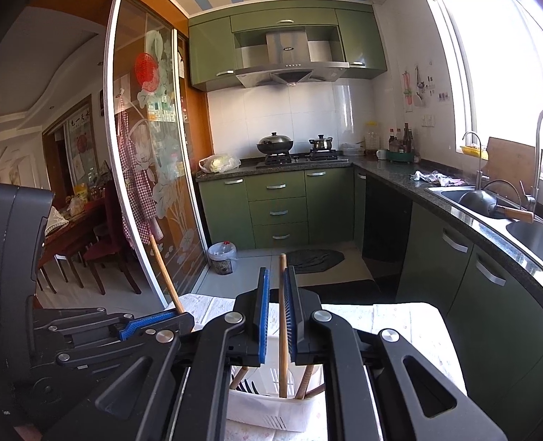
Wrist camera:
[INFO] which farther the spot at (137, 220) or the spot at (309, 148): The spot at (309, 148)
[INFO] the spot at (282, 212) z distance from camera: 1.82 m
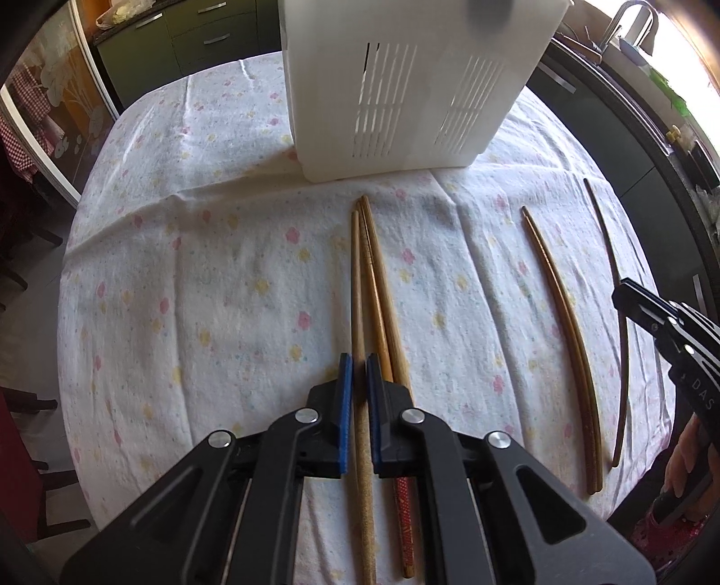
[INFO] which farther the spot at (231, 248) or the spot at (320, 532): The spot at (231, 248)
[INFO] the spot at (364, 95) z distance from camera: 0.11 m
